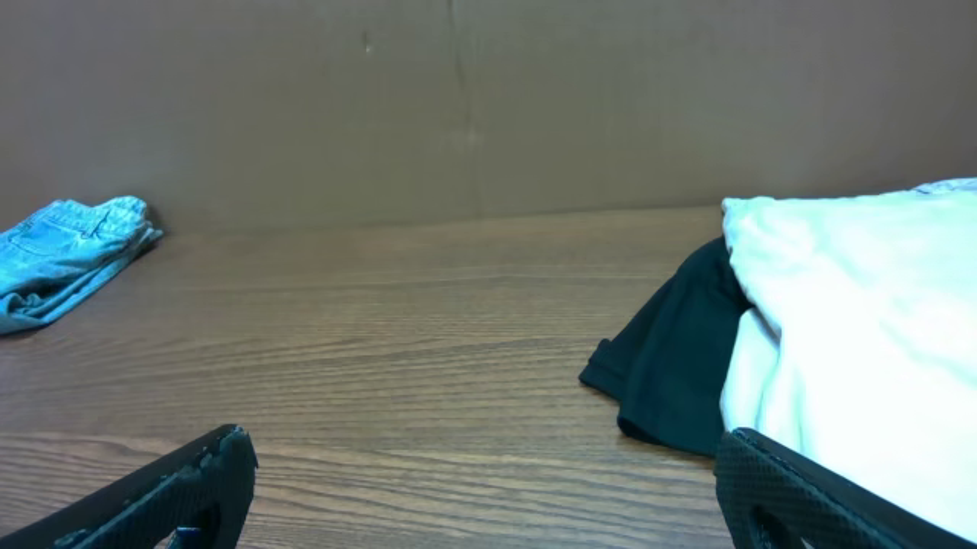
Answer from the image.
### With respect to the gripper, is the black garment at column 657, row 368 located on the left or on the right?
Right.

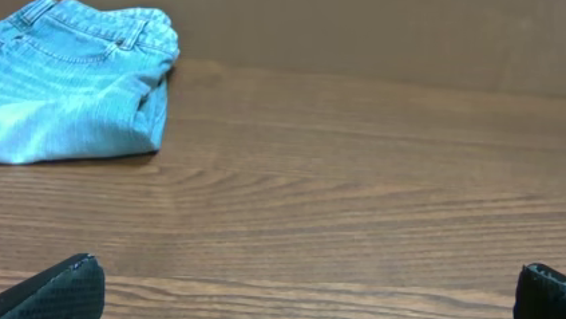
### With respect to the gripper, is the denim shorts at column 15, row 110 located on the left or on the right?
Left.

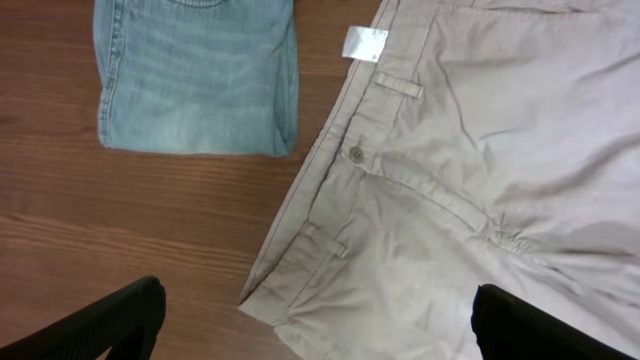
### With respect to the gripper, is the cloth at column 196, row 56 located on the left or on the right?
Left.

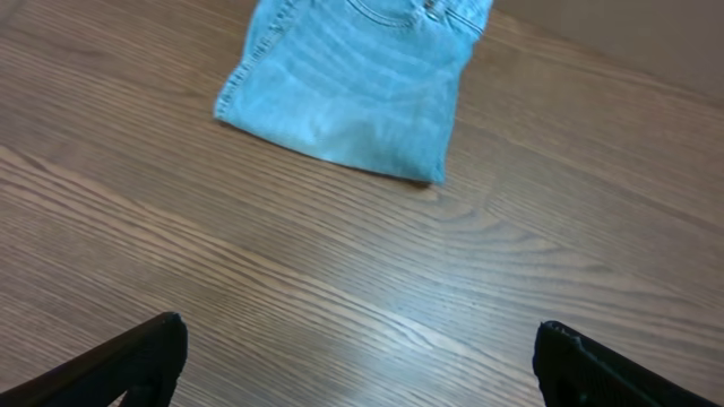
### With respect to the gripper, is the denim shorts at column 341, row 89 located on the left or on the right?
Left.

